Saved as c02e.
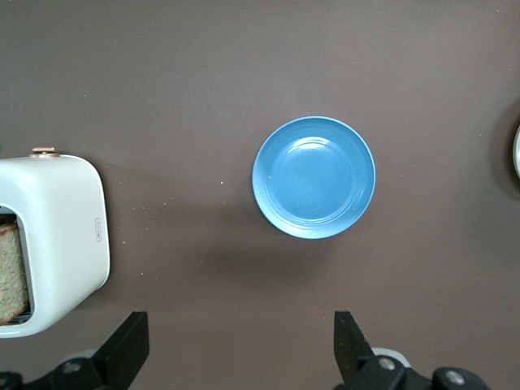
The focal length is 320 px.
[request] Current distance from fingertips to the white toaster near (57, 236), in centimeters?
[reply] Roughly 33.8 cm.
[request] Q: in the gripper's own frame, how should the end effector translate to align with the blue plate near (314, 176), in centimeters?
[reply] The move is 9.5 cm to the right and 6.6 cm up.
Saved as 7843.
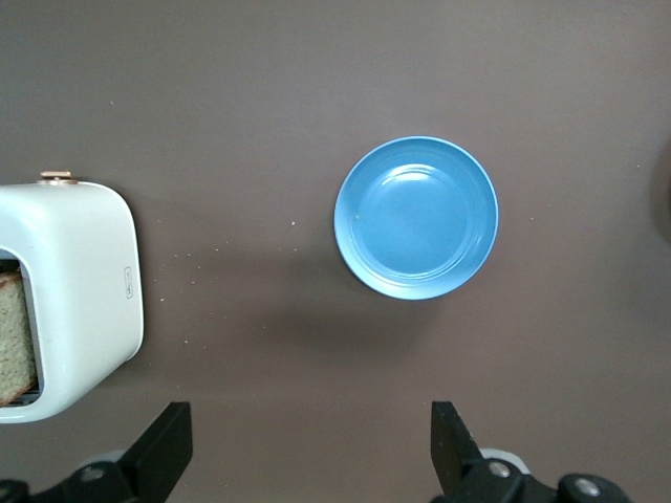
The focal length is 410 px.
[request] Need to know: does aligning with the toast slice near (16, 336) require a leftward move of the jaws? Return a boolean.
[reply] true
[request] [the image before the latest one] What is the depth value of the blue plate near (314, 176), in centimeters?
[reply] 52.3 cm.
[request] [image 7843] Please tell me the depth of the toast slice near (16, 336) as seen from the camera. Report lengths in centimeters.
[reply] Estimated at 35.8 cm.
